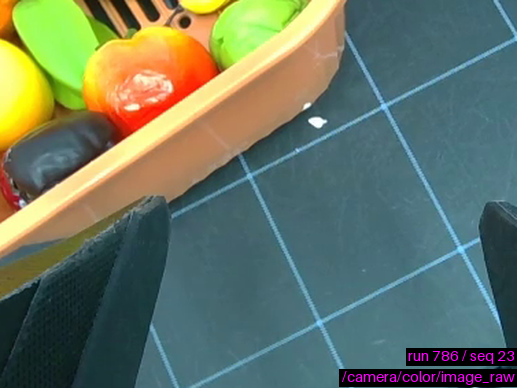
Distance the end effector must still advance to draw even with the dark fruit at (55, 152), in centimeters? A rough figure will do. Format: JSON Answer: {"value_cm": 8}
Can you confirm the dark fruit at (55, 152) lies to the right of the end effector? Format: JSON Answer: {"value": false}
